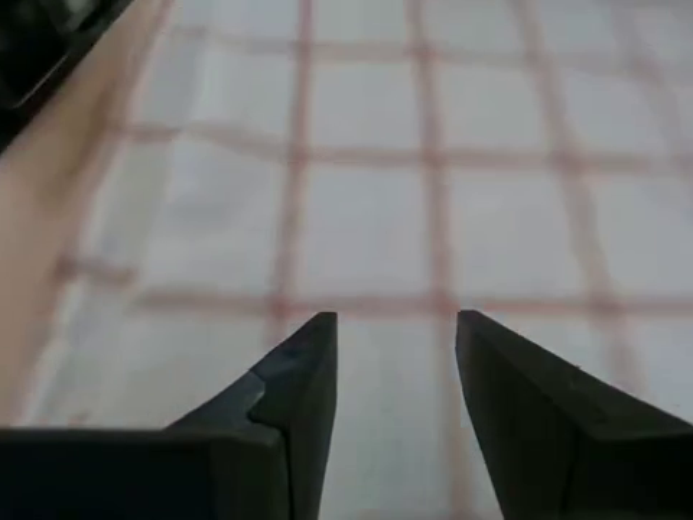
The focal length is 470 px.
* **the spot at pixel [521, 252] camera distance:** 17.0 centimeters
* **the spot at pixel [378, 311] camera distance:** 15.6 centimeters
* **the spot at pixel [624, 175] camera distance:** 19.1 centimeters
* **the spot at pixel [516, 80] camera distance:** 21.7 centimeters
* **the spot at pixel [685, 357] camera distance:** 15.3 centimeters
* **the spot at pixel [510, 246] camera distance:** 17.1 centimeters
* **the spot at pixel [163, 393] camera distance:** 13.9 centimeters
